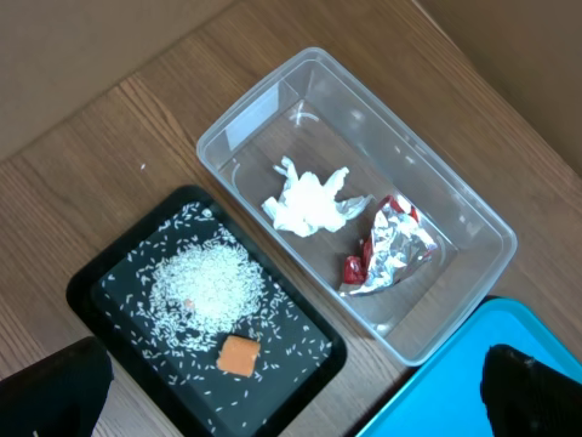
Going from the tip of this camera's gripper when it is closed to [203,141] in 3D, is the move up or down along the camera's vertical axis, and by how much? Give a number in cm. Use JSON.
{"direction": "up", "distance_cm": 11.1}

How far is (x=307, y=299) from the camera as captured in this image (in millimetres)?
472

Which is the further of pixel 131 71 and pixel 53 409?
pixel 131 71

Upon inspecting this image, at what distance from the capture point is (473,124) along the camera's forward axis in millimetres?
546

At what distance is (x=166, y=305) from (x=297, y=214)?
0.605 feet

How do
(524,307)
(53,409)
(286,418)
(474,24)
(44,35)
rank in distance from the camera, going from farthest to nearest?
(474,24), (524,307), (286,418), (44,35), (53,409)

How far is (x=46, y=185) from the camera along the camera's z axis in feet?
1.552

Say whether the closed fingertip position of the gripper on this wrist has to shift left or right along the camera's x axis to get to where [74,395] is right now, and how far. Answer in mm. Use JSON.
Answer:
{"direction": "left", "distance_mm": 45}

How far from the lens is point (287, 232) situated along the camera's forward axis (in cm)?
48.4

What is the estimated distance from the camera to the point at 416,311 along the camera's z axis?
48.5 cm

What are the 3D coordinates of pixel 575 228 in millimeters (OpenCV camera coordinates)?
(390, 14, 529)

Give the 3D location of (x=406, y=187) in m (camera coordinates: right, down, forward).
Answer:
(0.148, -0.039, 0.501)

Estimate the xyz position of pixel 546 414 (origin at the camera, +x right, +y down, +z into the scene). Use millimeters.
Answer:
(48, 36, 72)

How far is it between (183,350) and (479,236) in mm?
362

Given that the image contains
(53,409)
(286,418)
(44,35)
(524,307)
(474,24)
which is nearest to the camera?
(53,409)

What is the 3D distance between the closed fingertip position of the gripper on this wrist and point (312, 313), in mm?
383

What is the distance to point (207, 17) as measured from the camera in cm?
52.9

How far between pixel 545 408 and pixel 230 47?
1.797ft

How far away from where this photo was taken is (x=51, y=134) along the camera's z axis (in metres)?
0.485

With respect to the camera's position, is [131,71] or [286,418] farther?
[131,71]

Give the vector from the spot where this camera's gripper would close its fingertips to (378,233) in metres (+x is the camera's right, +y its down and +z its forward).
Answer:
(0.097, -0.017, 0.342)

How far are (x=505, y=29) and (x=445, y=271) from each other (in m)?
0.317

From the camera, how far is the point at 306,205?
17.96 inches

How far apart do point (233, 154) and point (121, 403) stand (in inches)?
12.32

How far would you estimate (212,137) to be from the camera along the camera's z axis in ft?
1.316

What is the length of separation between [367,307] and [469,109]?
0.314m
